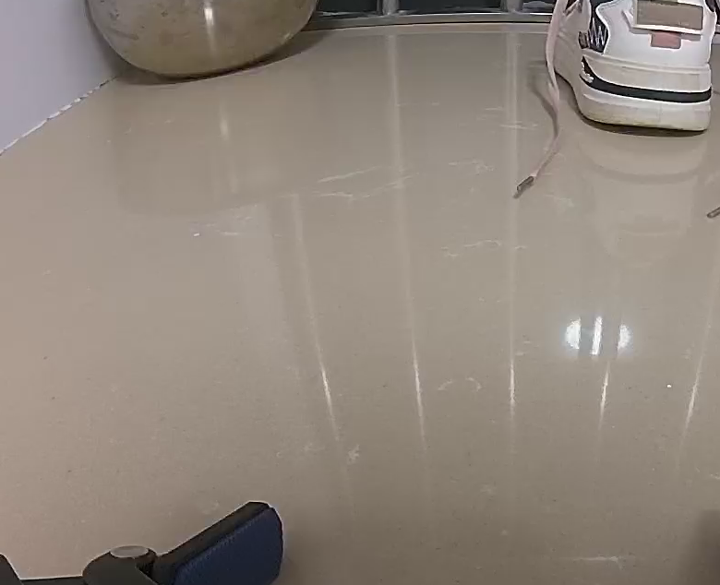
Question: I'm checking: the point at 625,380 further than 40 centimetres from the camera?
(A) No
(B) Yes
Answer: A

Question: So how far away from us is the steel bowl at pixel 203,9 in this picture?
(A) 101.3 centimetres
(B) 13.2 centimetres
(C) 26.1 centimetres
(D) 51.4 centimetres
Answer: D

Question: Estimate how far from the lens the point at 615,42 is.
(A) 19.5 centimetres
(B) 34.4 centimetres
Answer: B

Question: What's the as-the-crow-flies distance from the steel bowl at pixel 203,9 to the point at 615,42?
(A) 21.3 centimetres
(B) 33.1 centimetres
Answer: B

